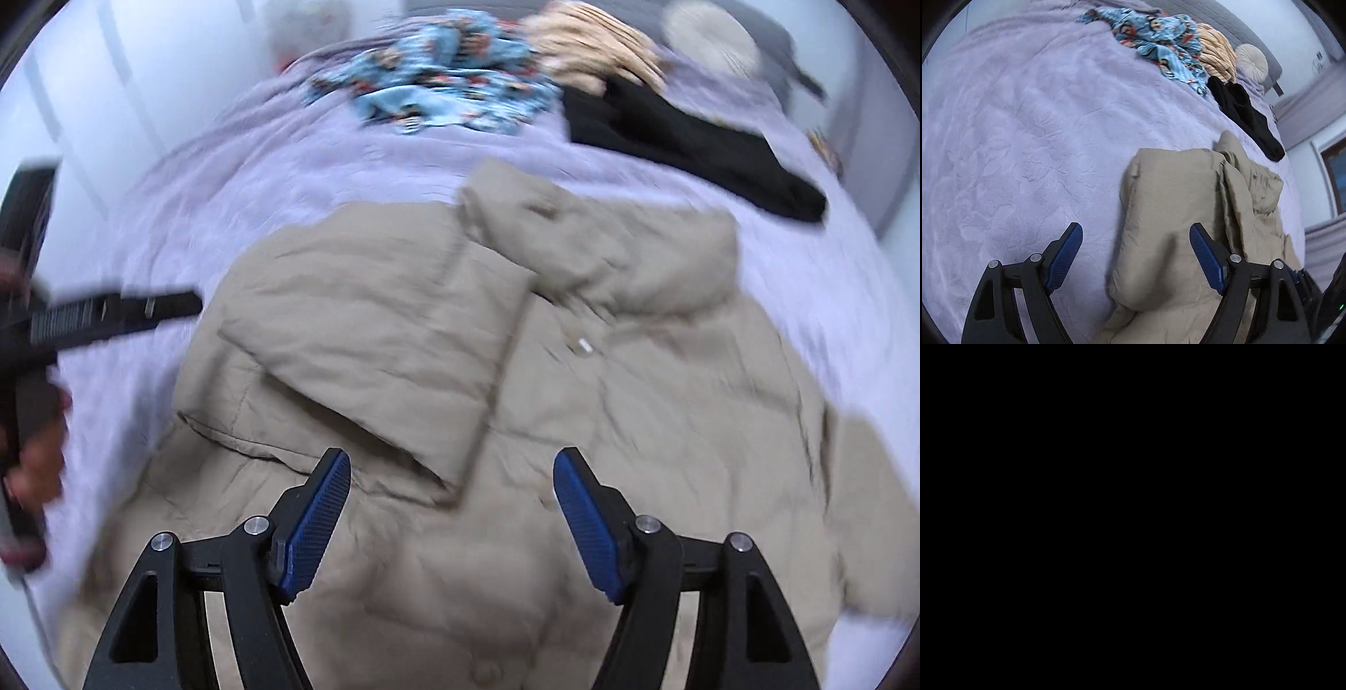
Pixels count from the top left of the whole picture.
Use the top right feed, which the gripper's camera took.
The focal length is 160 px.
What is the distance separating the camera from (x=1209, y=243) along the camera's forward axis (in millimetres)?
86

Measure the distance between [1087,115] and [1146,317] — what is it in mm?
254

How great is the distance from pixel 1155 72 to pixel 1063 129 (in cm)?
25.7

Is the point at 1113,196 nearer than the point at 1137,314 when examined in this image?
No

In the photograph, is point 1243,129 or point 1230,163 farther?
point 1243,129

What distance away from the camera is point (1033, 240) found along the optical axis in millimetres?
125

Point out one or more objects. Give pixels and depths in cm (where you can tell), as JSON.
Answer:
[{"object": "jacket", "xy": [1176, 201], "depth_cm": 17.0}, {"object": "window", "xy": [1335, 172]}]

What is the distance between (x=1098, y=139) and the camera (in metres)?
0.201

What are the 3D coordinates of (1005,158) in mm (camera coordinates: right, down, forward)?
(-142, -24, 136)

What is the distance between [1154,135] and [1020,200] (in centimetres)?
20.3

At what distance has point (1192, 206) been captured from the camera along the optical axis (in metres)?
0.175

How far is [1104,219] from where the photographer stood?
167 mm

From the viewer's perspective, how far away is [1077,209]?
0.511ft

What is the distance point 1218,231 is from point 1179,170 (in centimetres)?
9.4

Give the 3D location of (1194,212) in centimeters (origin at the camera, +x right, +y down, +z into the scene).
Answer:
(6.7, 3.5, 17.3)

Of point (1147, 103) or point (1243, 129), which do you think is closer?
point (1147, 103)

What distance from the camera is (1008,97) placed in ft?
0.518

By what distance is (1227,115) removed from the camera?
411mm
